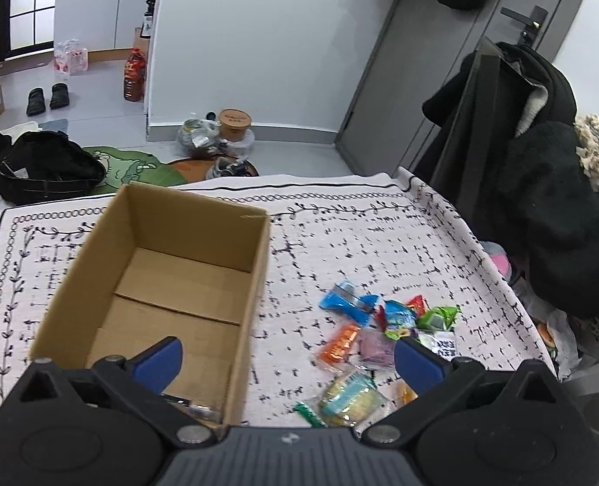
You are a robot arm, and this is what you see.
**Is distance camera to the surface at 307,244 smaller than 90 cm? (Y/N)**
Y

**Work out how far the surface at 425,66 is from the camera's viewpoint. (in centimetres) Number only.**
101.6

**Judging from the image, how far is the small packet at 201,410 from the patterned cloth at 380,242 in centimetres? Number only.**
32.8

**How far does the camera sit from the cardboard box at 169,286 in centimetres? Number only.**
32.3

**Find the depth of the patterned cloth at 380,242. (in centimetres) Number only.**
45.5

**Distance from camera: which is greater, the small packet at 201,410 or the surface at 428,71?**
surface at 428,71

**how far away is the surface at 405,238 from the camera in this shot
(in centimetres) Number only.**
47.5

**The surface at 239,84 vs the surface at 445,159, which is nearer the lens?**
surface at 445,159

